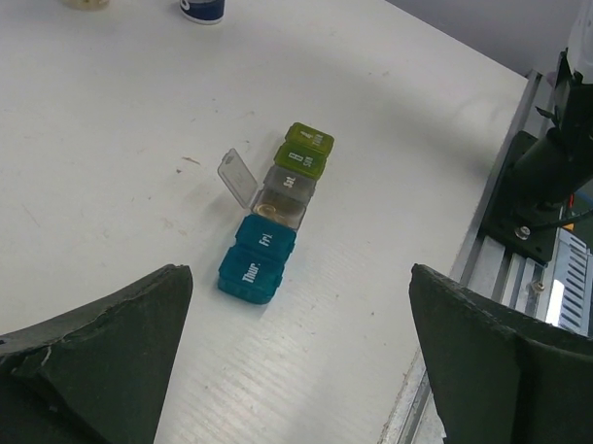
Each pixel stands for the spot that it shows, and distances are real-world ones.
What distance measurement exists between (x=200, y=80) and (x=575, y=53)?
328 mm

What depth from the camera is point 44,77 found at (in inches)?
13.28

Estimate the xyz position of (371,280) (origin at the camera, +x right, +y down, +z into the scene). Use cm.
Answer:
(5.9, 4.5, 29.6)

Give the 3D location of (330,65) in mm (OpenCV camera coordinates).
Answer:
(41, -189, 461)

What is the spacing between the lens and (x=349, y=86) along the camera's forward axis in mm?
445

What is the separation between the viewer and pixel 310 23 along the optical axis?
509 mm

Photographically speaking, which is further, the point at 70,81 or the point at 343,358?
the point at 70,81

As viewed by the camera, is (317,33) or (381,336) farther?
(317,33)

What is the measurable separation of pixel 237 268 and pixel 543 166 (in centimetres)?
31.2

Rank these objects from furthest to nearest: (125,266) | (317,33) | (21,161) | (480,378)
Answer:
(317,33)
(21,161)
(125,266)
(480,378)

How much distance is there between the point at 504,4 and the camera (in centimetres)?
57.9

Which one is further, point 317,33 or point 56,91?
point 317,33

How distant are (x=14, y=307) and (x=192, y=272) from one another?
0.345 feet

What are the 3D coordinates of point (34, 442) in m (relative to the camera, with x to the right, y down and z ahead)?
(-0.048, 0.040, 0.068)

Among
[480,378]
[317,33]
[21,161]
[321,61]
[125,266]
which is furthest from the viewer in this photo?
[317,33]

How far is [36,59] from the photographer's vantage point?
347mm

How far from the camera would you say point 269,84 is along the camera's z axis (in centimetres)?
41.0

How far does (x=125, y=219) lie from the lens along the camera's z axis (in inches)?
10.85

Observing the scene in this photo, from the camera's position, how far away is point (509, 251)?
1.173ft

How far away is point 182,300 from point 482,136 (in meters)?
0.431

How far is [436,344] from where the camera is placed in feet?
0.386

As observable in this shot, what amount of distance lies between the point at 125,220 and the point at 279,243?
11.3 centimetres

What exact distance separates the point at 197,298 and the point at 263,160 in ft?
0.469
